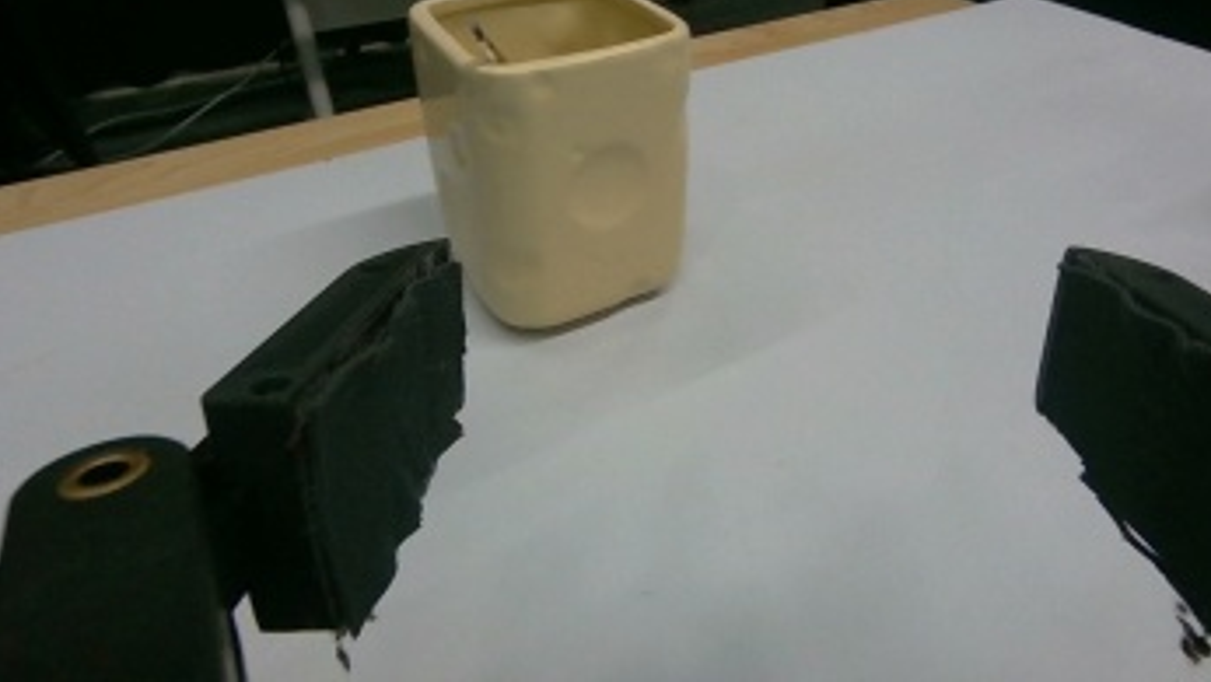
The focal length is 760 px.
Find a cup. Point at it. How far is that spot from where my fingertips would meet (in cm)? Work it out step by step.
Where the fingertips would meet: at (747, 313), depth ≈ 11.4 cm
Cup: at (554, 148), depth ≈ 24.7 cm
Ahead = object depth - fingertip depth = 24.7 - 11.4 = 13.3 cm
Right of the fingertips ≈ -5.1 cm
Down from the fingertips ≈ -4.5 cm
Straight-line distance = sqrt(ahead^2 + right^2 + down^2) = sqrt(13.3^2 + (-5.1)^2 + (-4.5)^2) = 14.9 cm
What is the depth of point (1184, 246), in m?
0.362
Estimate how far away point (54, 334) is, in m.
0.290
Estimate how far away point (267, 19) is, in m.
1.957
